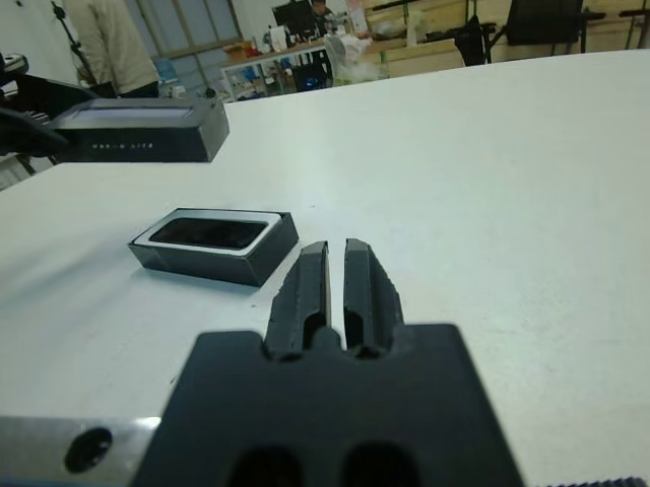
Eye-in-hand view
depth reading for the box at (213, 262) = 0.175 meters
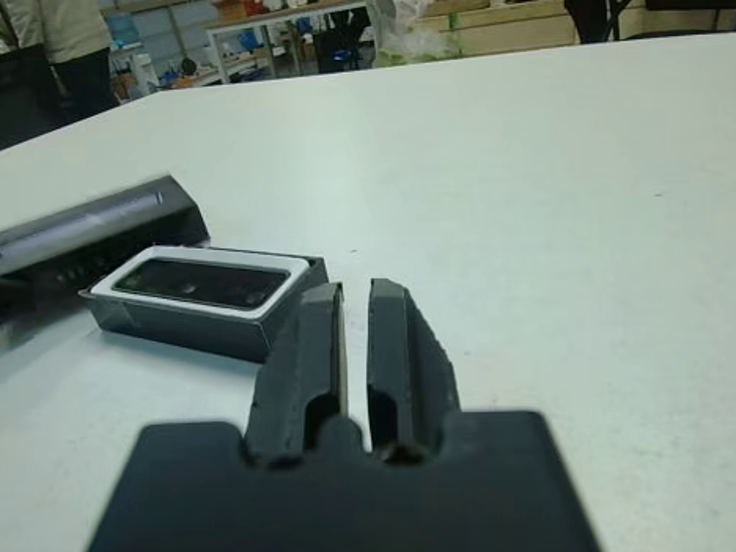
depth reading for the dark chair at (0, 101) = 1.793 meters
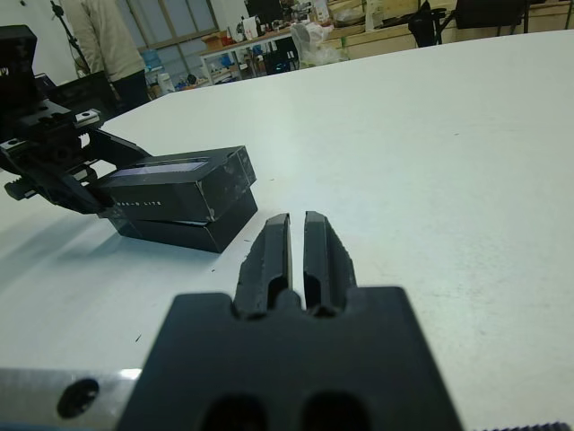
depth reading for the lid at (176, 181) = 0.153 meters
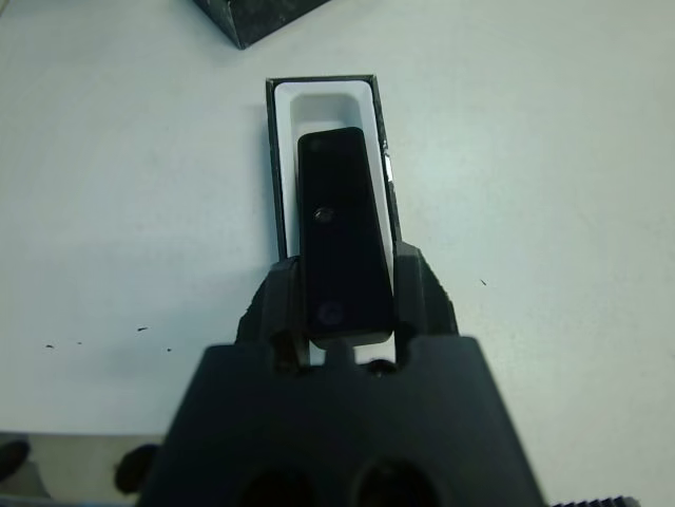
depth reading for the box at (276, 179) = 0.128 meters
